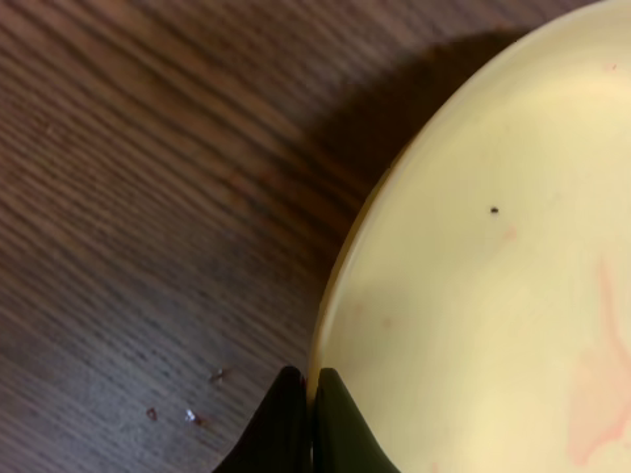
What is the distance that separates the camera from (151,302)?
139 millimetres

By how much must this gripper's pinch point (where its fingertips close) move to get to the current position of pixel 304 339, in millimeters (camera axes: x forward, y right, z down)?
(49, -1, 1)

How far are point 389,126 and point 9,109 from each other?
0.12 m

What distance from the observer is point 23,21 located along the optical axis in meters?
0.12

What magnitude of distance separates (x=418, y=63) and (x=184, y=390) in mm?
132

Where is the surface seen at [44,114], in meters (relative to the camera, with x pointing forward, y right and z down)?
(0.128, -0.083, -0.037)

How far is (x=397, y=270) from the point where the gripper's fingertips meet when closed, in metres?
0.04

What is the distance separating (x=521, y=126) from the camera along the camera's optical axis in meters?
0.11

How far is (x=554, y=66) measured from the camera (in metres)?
0.11

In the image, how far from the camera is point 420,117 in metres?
0.14

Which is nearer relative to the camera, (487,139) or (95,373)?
(487,139)

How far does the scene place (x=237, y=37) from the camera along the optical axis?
12.9cm

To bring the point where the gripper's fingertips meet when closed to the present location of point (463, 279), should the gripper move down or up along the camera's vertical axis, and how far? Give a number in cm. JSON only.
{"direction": "up", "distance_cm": 2.3}

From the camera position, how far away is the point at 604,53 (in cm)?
10.9

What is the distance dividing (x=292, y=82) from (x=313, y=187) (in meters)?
0.03

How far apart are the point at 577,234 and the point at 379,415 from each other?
0.08 metres

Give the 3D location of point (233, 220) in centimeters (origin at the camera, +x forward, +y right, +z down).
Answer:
(13.7, -2.6, -0.5)

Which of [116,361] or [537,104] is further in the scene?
[116,361]

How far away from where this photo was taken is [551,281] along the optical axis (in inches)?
4.91

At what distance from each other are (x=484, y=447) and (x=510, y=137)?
0.09 m

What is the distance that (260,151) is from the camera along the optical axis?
0.13m

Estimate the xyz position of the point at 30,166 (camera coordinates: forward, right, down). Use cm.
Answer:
(13.0, -8.8, -2.2)

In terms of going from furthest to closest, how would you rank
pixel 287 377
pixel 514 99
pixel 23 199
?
pixel 23 199 → pixel 514 99 → pixel 287 377

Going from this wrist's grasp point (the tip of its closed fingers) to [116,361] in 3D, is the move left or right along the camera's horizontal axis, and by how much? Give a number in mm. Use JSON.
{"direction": "left", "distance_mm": 64}

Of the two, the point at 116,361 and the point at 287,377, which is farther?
the point at 116,361

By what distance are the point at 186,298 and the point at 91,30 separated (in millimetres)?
87

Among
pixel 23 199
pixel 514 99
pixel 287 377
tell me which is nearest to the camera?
pixel 287 377
